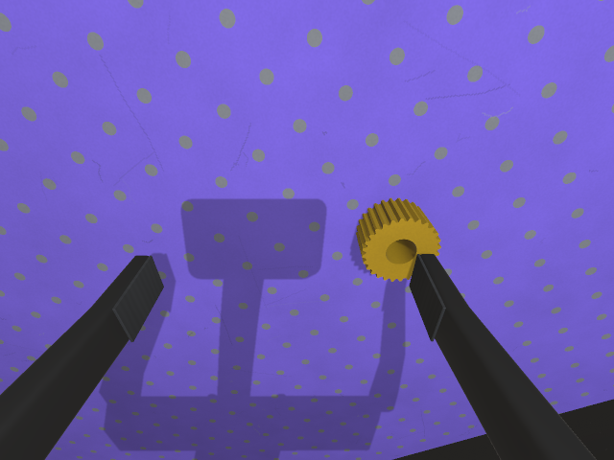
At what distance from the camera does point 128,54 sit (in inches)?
3.78

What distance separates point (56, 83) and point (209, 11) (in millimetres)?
59

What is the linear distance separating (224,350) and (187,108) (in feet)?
0.442

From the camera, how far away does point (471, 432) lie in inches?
8.96

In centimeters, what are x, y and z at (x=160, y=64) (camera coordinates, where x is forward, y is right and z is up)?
(9.8, -4.8, 5.5)

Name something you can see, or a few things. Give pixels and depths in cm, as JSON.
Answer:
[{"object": "gear", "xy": [389, 229], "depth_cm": 11.1}]

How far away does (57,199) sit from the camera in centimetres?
12.3

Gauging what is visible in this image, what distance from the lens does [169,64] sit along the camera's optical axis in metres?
0.098

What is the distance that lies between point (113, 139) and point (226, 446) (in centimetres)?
24.6

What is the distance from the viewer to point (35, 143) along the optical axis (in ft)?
0.365

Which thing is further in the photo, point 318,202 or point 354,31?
point 318,202

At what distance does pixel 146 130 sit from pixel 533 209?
0.159 m

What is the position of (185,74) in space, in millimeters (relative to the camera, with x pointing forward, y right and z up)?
(99, -41, 52)

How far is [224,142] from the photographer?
0.364 ft

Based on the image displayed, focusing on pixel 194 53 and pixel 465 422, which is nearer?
pixel 194 53

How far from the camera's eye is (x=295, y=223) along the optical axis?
0.130 m

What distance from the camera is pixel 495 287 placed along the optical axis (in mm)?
149

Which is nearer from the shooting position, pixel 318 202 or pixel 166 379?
pixel 318 202
